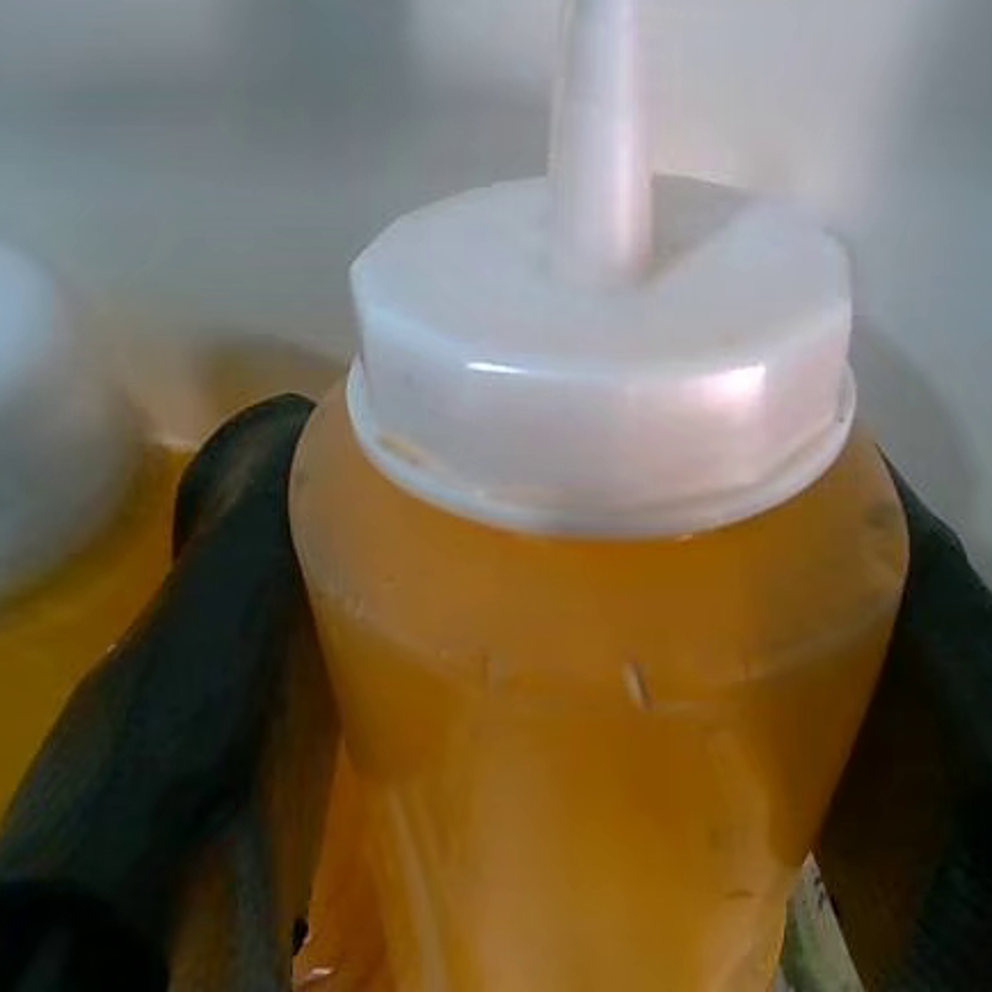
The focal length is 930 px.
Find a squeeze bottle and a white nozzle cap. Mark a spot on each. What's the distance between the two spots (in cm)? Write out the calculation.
Squeeze bottle: at (600, 536), depth ≈ 5.8 cm
White nozzle cap: at (515, 392), depth ≈ 5.5 cm
Difference across the image ≈ 1.0 cm
Depth difference = 5.8 − 5.5 = 0.3 cm
Distance = √(difference across the image² + depth difference²) = √(1.0² + 0.3²) = 1.0 cm
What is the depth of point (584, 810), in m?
0.062
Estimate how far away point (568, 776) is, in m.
0.060
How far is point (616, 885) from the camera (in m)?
0.067
